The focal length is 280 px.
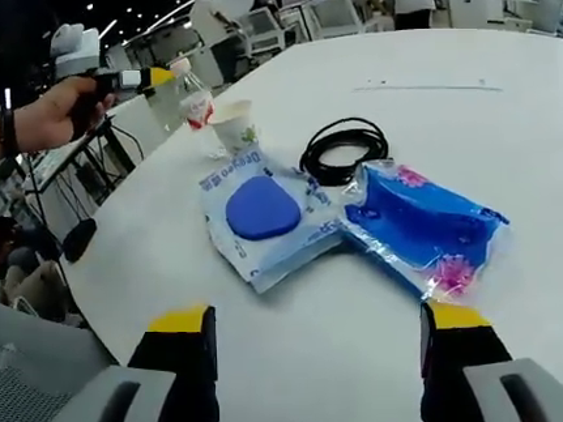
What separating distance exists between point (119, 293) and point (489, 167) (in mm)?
464

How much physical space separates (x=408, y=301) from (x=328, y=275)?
0.232 feet

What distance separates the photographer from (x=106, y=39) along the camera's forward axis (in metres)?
4.222

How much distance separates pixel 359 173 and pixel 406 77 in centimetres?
35.5

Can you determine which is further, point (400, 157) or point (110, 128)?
point (110, 128)

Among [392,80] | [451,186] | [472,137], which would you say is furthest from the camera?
[392,80]

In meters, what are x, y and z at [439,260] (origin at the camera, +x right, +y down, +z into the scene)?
(0.115, 0.039, 0.178)

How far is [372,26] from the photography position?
1976 mm

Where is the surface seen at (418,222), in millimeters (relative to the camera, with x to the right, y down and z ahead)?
(107, 10, 198)

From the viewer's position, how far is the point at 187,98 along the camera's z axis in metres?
0.382

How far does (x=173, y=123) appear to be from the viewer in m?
3.512

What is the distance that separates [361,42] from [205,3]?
308.1cm

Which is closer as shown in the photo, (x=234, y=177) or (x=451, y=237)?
(x=451, y=237)

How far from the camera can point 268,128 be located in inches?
18.75

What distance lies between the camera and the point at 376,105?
410mm

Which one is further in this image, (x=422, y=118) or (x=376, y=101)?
(x=376, y=101)

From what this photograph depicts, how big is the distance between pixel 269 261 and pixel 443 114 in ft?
1.040

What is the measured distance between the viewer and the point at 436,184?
0.231 metres

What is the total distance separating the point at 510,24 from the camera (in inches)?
61.16

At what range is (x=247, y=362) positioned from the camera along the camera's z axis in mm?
193

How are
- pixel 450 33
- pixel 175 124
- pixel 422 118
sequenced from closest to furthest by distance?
pixel 422 118 → pixel 450 33 → pixel 175 124

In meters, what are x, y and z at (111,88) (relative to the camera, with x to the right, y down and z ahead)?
(-0.221, -0.148, 0.277)

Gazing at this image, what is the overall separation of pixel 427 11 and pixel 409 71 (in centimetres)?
224.7
